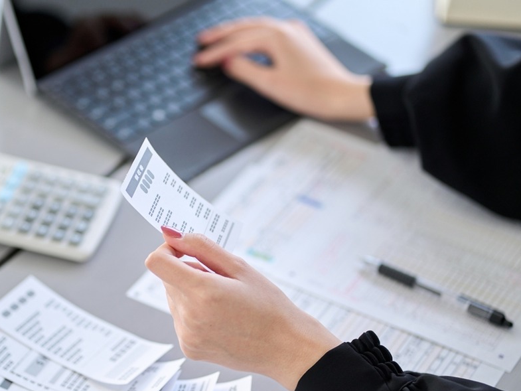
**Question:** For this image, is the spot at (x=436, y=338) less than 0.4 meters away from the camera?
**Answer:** no

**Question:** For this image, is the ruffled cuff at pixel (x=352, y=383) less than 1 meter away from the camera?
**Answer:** yes

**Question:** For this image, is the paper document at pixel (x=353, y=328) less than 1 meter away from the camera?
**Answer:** yes

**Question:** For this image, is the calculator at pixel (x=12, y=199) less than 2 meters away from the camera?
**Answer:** yes

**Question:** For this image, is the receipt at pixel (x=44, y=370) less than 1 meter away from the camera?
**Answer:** yes

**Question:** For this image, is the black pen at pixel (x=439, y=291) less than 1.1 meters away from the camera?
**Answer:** yes

